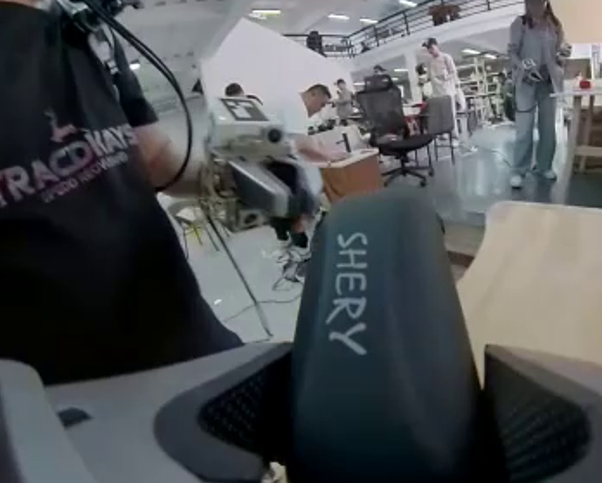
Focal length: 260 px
The surface at x=474, y=210 is at a depth of 1.507 meters.
The distance from the camera to the surface at x=559, y=279 comes out to 0.317 meters.
Between the surface at x=277, y=307 and the surface at x=220, y=388, the nearer to the camera turns out to be the surface at x=220, y=388.
The case near x=384, y=369 has a depth from the camera of 0.085 meters.
In camera coordinates, the surface at x=412, y=241 has a depth of 0.106 meters.
The camera sees the surface at x=220, y=109 at a depth of 0.295 meters.
Measured point to point, the surface at x=220, y=388 and the case near x=384, y=369 are 0.054 meters apart.
